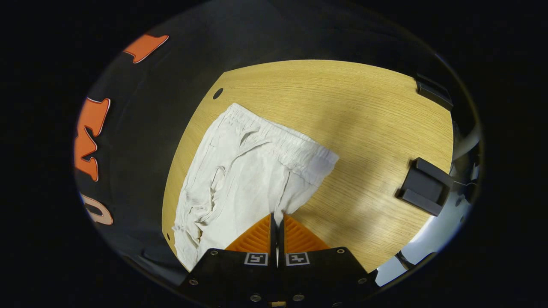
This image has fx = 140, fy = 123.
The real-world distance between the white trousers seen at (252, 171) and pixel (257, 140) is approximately 6.3 cm.
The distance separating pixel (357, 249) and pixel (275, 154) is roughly 20.2 cm.
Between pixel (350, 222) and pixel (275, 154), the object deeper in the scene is pixel (275, 154).
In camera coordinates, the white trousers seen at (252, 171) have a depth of 22.4 cm.
